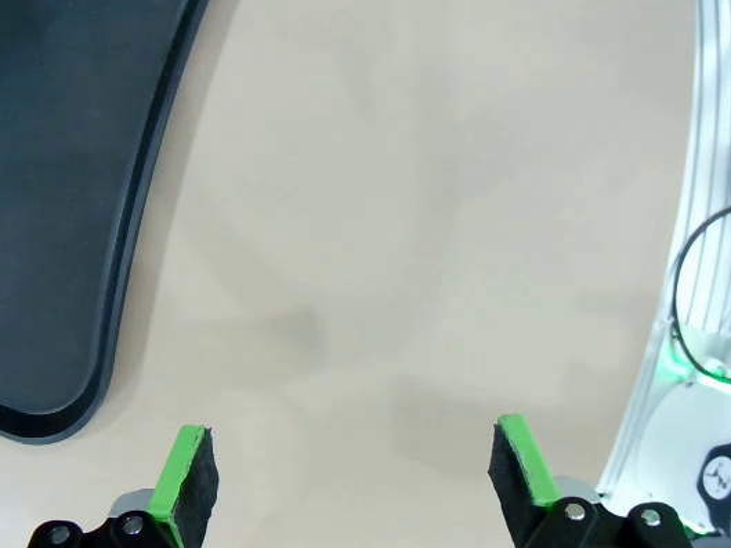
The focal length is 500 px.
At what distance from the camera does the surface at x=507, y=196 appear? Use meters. About 0.268 meters.
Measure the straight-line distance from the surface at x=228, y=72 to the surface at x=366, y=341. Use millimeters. The distance is about 160 millimeters.
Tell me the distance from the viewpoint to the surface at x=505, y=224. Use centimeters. About 26.9 centimeters.
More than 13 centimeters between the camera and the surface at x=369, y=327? Yes
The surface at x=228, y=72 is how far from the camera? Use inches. It's 9.5 inches away.
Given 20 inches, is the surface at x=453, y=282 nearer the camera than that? Yes
